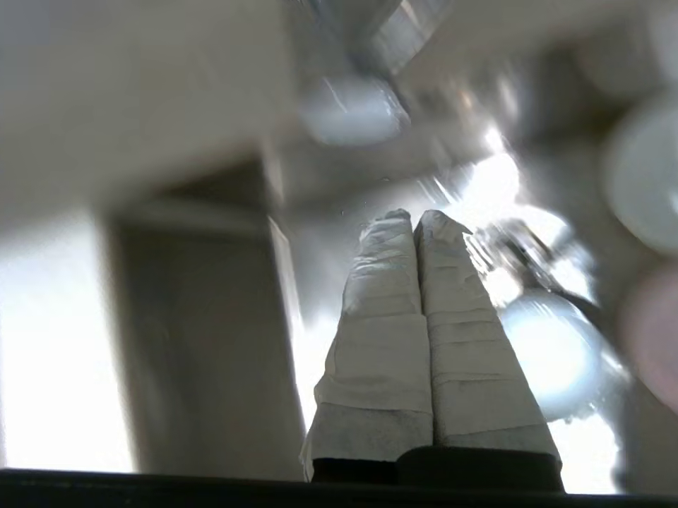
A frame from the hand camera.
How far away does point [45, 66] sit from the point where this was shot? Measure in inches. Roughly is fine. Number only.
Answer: 14
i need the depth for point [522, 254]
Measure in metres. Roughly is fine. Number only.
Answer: 0.44
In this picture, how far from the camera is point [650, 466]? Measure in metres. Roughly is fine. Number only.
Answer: 0.39
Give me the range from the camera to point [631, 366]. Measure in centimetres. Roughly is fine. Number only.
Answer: 40
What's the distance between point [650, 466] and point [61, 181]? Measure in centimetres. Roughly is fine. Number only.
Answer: 57
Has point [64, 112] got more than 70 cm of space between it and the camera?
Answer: No
